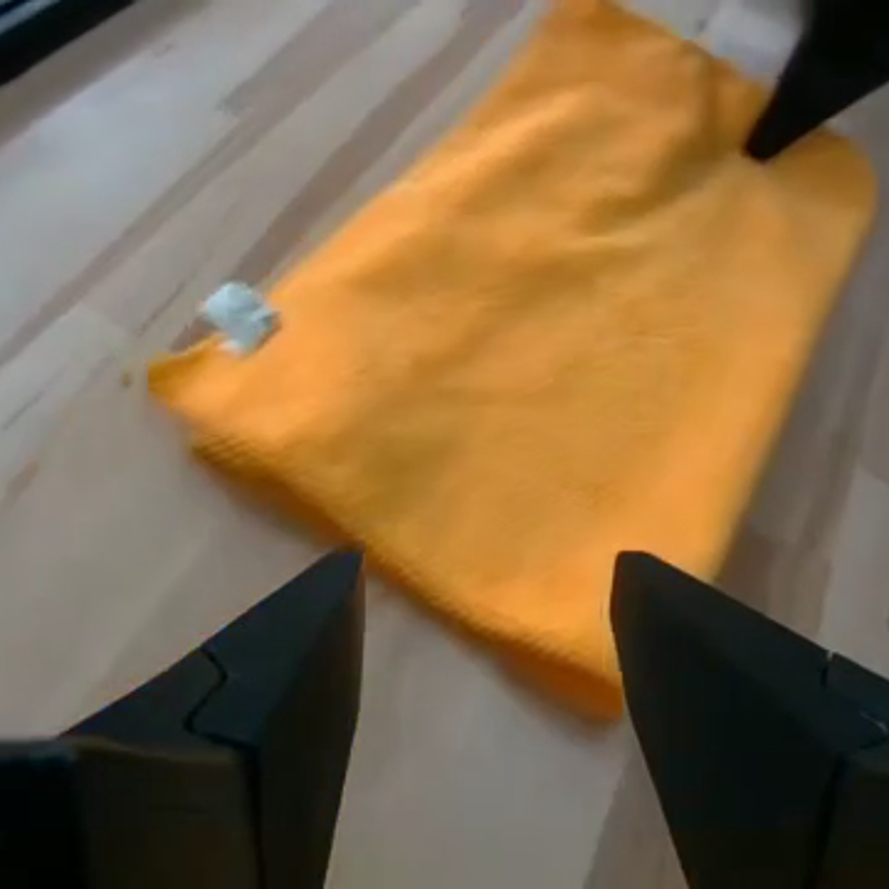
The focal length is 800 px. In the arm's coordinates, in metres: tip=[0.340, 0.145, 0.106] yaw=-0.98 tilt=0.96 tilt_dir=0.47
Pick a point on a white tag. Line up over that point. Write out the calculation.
White tag: at (233, 314)
Where the gripper would land: (393, 780)
Offset right in the image ≈ -0.060 m
Offset up in the image ≈ 0.146 m
Image right, in the arm's axes = (cos(yaw), sin(yaw)) = (cos(-0.98), sin(-0.98)) = (0.557, -0.830)
Image up, in the arm's axes = (-sin(yaw), cos(yaw)) = (0.830, 0.557)
Move = offset right × image right + offset up × image up = -0.060 × (0.557, -0.830) + 0.146 × (0.830, 0.557) = (0.088, 0.131) m
Target = tip + move = (0.340, 0.145) + (0.088, 0.131) = (0.428, 0.276) m
Distance to move = √(0.088² + 0.131²) = 0.158 m
Already lined up (within 0.02 m)? 0.158 ≥ 0.02, so no
